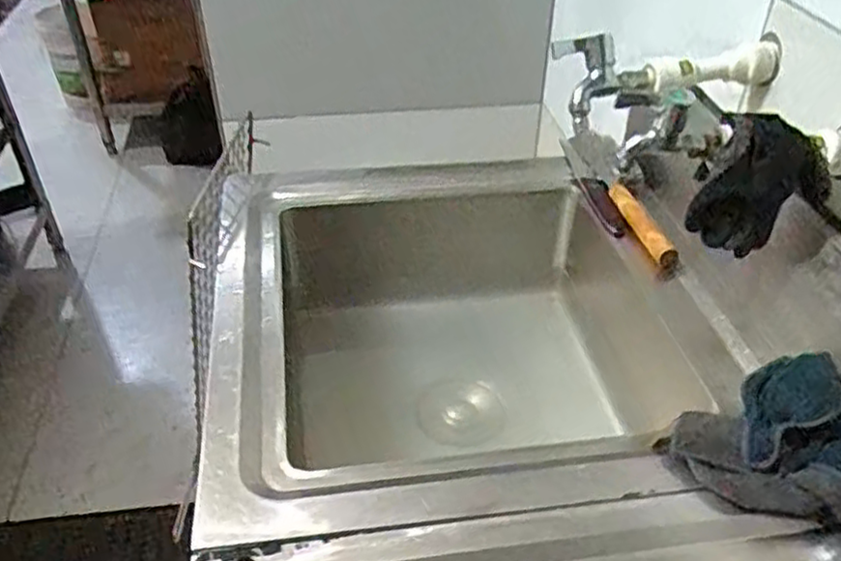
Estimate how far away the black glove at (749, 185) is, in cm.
74.7
